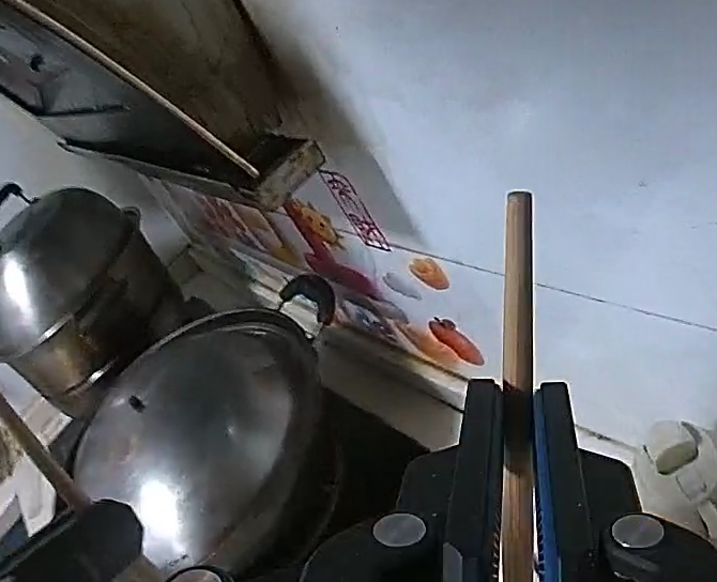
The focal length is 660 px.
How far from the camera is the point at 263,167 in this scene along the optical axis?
0.392 meters

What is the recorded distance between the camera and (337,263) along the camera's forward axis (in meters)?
0.650

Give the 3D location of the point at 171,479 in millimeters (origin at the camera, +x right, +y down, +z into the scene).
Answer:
(-172, 167, 557)

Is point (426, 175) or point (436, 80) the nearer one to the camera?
point (436, 80)

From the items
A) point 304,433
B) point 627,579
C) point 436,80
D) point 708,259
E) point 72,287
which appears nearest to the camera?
point 627,579

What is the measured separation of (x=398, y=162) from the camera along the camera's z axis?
1.336 feet

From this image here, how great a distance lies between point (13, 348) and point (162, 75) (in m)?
0.579

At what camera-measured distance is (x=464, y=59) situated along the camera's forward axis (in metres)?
0.287

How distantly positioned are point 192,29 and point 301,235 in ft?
0.997

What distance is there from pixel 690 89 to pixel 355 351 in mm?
614

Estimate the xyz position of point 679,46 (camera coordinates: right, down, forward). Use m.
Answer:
(0.107, -0.084, 0.195)

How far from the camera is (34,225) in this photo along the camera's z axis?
0.809 meters

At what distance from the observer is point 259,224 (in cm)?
76.0

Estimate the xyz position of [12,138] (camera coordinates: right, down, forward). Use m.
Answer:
(-0.606, -0.236, 0.996)

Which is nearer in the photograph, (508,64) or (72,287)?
(508,64)

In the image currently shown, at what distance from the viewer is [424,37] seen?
297mm

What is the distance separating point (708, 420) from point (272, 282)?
2.199 feet

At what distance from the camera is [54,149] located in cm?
104.5

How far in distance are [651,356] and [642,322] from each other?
1.34 inches

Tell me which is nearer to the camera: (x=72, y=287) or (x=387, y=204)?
(x=387, y=204)

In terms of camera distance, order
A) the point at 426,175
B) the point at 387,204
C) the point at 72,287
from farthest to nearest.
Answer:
the point at 72,287 > the point at 387,204 > the point at 426,175

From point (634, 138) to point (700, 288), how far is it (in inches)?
3.45

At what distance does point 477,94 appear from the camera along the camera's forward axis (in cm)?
30.0
